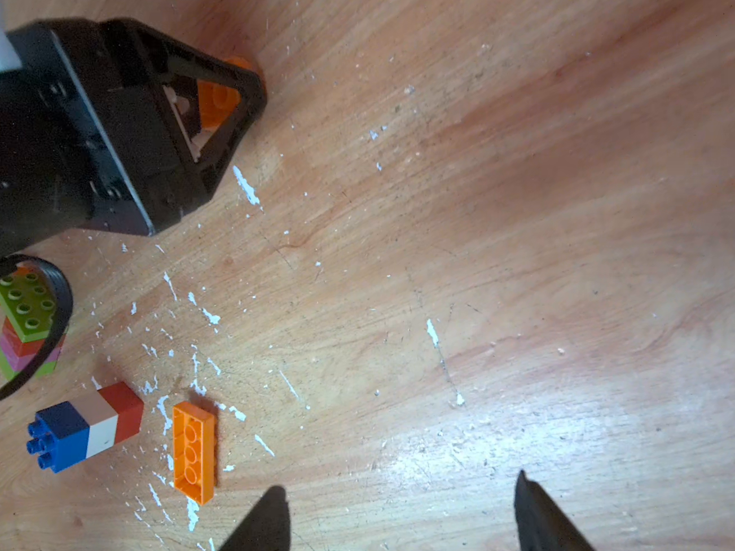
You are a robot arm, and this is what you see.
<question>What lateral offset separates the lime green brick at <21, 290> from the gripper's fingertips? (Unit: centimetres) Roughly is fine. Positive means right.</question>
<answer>-35</answer>
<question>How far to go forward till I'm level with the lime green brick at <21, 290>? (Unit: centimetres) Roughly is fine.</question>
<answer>24</answer>
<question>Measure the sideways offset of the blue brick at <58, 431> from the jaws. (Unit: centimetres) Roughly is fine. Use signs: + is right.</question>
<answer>-24</answer>
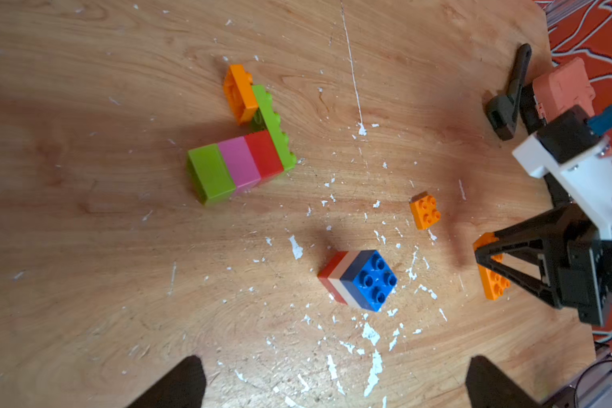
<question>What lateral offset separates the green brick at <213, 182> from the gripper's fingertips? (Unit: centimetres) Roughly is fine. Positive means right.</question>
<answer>-8</answer>
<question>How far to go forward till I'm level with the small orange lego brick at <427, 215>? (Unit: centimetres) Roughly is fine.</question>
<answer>21</answer>
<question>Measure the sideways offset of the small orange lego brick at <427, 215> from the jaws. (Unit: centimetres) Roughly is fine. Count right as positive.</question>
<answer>+11</answer>
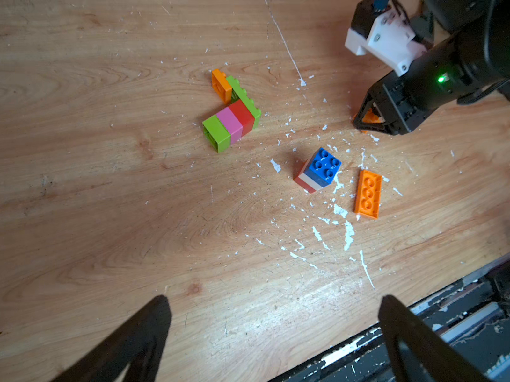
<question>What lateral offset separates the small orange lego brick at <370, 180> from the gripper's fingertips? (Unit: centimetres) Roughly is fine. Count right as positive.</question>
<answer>+15</answer>
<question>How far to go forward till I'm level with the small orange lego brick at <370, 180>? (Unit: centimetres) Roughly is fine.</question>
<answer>23</answer>
